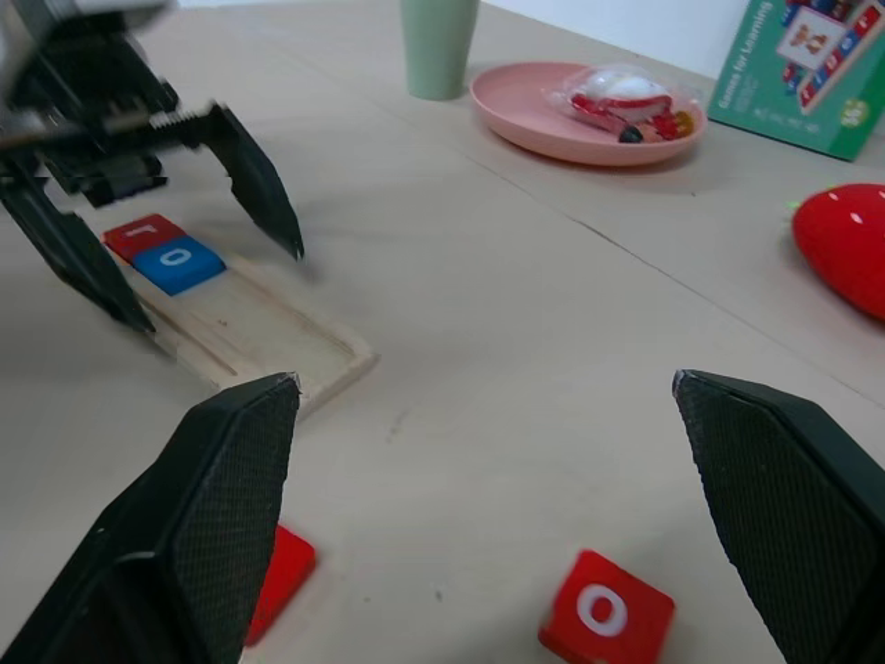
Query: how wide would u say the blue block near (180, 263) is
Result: About 0.031 m across.
